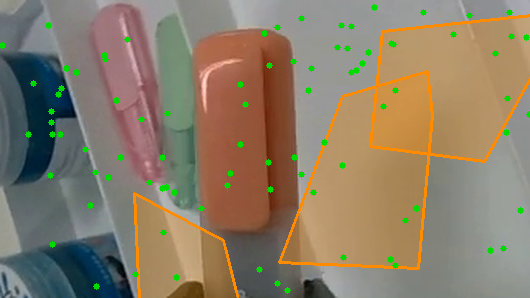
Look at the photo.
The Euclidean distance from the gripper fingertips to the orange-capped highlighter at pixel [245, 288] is 0.019 meters.
